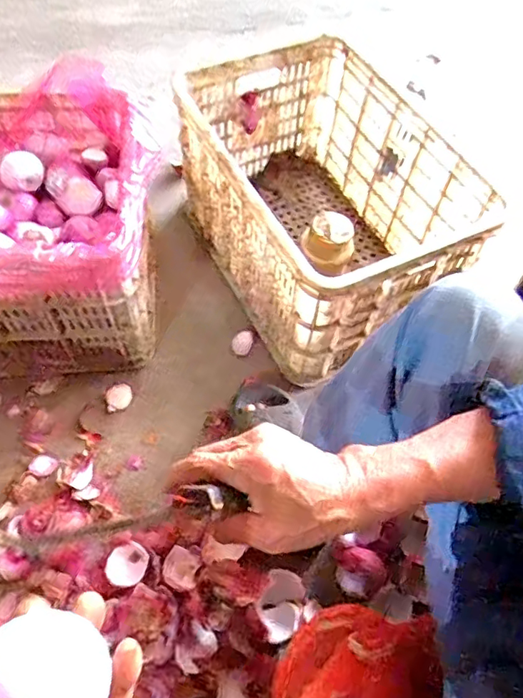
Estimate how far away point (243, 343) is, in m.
0.93
